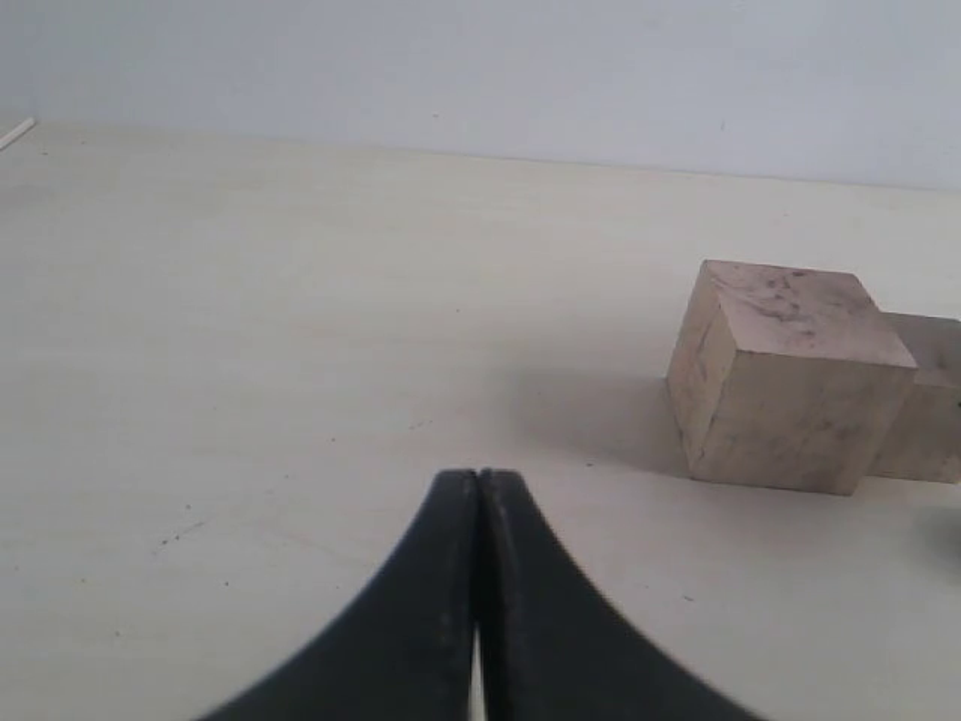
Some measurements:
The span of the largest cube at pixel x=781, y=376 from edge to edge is 11.3 cm.
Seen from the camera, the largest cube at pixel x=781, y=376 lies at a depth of 31.6 cm.
